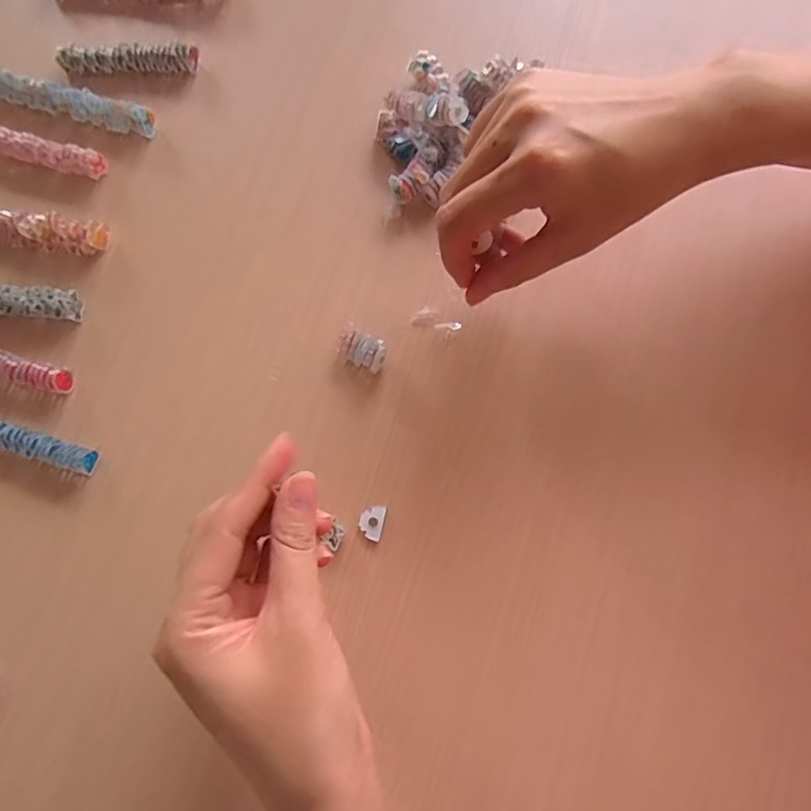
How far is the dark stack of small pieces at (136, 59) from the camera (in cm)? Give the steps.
Endpoints: (55, 59), (198, 58)
Real size ≈ 9.3 cm
Size in the image = √((198 - 55)² + (59 - 58)²) = 143 px
Focal length ≈ 550 px
Distance = focal length × real size / size in the image = 550 × 9.3 / 143 = 35.8 cm
